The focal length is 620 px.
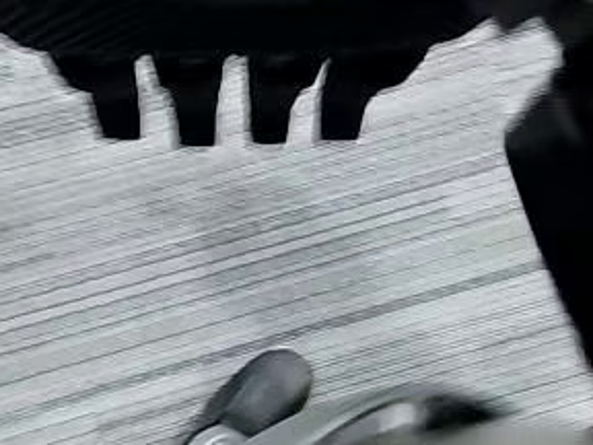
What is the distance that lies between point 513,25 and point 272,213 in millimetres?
542

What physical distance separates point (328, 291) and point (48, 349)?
0.27m

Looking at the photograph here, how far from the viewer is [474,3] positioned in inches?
2.71

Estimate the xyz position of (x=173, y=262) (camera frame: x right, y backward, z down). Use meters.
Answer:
(-0.119, -0.596, 0.038)

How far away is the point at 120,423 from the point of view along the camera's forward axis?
0.58 meters

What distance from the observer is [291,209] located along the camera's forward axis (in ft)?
2.02

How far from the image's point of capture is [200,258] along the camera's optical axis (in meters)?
0.60

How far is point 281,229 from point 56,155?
232 mm

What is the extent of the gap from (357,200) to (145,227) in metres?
0.21

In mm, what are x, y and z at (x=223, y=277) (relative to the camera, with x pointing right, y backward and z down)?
(-72, -600, 52)

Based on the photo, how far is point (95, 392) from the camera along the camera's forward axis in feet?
1.89

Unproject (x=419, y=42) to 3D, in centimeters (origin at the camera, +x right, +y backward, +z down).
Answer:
(1.5, -7.7, -2.2)

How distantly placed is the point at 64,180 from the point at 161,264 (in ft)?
0.41

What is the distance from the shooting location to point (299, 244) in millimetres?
613

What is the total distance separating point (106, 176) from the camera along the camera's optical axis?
59.8 centimetres

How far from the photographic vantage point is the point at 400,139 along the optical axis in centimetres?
63.9

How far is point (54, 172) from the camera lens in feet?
1.94

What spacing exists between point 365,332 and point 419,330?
0.171ft
